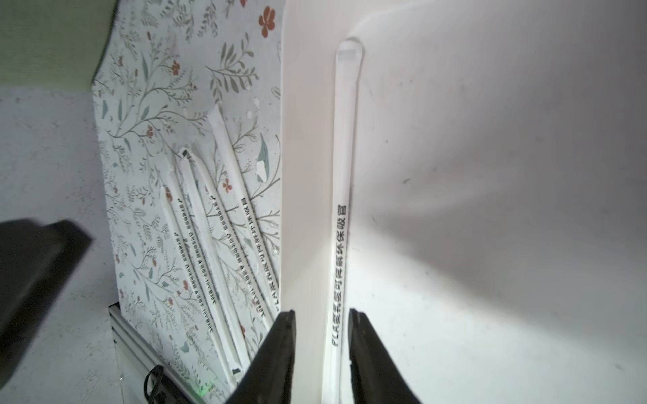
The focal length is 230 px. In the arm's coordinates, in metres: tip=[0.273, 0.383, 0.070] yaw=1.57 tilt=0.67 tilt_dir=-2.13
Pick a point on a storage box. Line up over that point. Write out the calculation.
Storage box: at (490, 175)
Going straight down, the gripper lands at: (369, 278)
Gap right in the picture ≈ 0.054 m
Gap up in the picture ≈ 0.059 m
Picture right, in the arm's axes = (cos(yaw), sin(yaw)) = (cos(1.57), sin(1.57)) = (0.001, 1.000)
Picture up, in the arm's axes = (-sin(yaw), cos(yaw)) = (-1.000, 0.001)
Move = gap right × picture right + gap up × picture up = 0.054 × (0.001, 1.000) + 0.059 × (-1.000, 0.001) = (-0.059, 0.054) m
Target = tip + move = (0.273, 0.383) + (-0.059, 0.054) = (0.214, 0.437) m
Distance to move = √((-0.059)² + 0.054²) = 0.080 m
Lined up already (within 0.02 m)? 0.080 ≥ 0.02, so no
